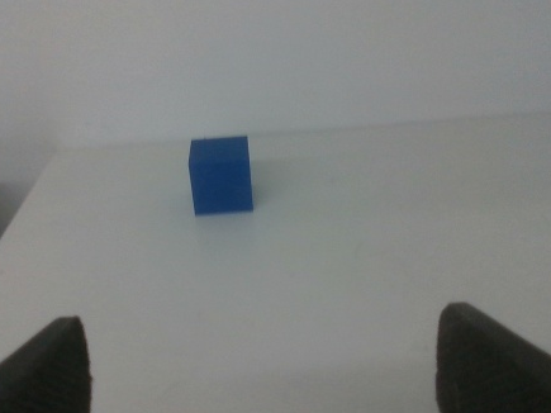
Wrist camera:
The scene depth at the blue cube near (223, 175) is nineteen inches.
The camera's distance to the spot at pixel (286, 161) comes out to twenty-three inches.
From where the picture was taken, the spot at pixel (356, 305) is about fifteen inches away.
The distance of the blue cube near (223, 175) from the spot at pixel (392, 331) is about eight inches.
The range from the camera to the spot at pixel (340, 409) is twelve inches.
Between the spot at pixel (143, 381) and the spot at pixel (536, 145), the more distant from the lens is the spot at pixel (536, 145).
